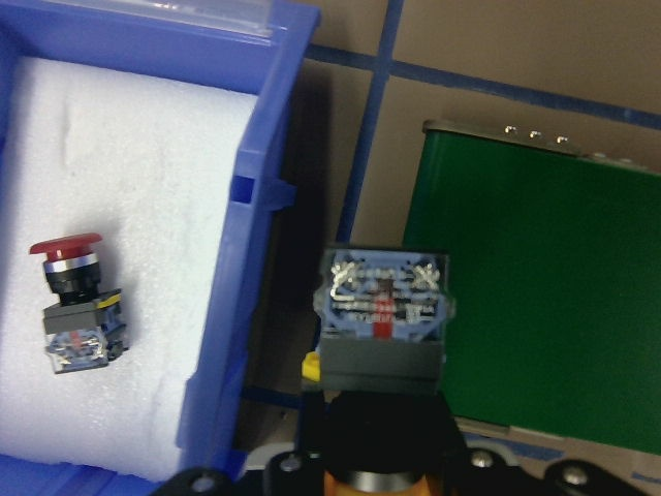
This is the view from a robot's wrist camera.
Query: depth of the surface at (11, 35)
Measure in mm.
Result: The surface at (11, 35) sits about 286 millimetres away.
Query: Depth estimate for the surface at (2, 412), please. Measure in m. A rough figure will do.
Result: Around 0.31 metres.
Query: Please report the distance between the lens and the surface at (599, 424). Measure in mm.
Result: Depth: 263 millimetres.
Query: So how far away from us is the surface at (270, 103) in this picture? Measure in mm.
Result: Depth: 213 millimetres.
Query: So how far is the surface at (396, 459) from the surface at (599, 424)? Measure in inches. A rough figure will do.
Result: Roughly 8 inches in a straight line.
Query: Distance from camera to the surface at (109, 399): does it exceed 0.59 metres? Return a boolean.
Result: False
